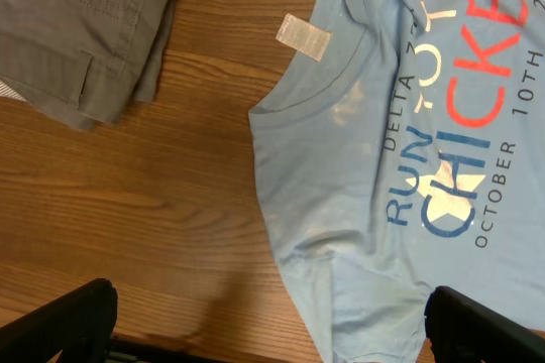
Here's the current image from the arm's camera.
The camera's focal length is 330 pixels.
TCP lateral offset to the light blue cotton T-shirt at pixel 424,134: 15.3 cm to the right
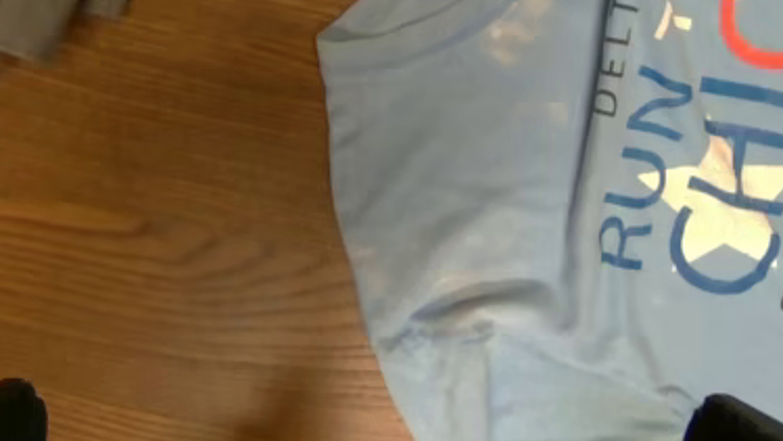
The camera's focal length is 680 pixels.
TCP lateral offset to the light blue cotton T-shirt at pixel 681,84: 15.6 cm to the right
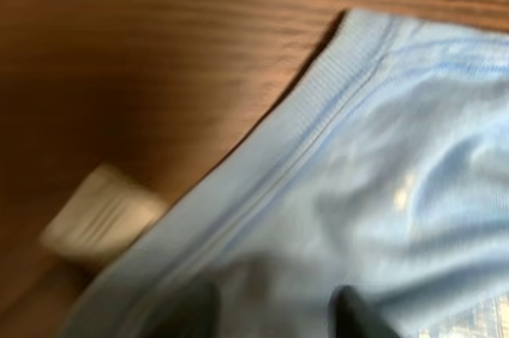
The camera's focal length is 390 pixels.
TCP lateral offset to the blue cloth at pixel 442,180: 6.2 cm to the right
